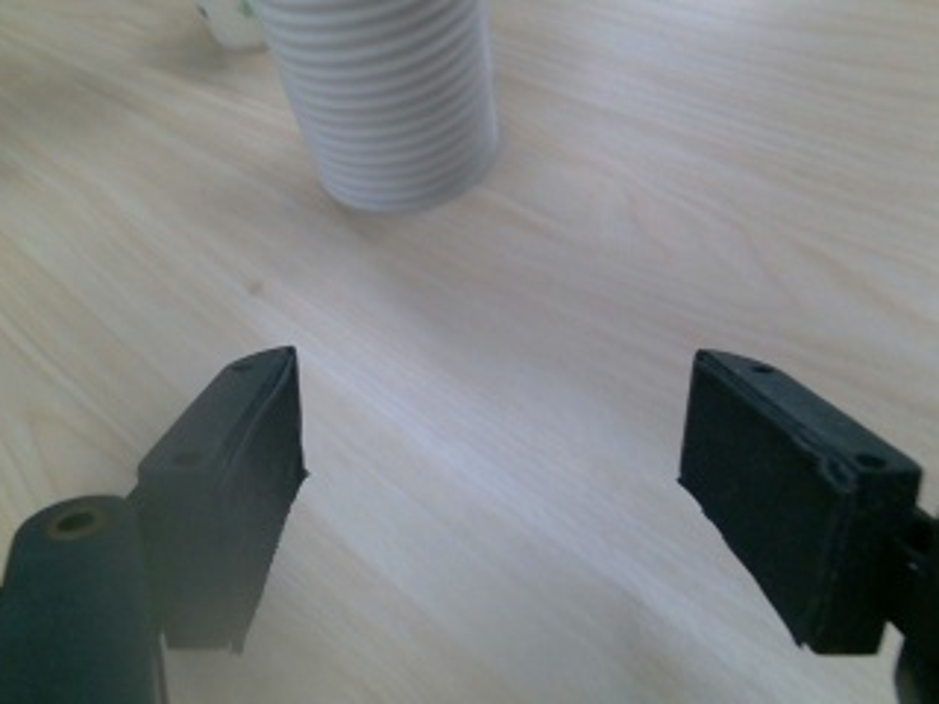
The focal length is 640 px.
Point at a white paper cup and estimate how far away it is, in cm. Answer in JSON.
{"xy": [382, 60], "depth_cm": 18.5}
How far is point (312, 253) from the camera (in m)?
0.23
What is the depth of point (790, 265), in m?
0.19
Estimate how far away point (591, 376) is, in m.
0.18
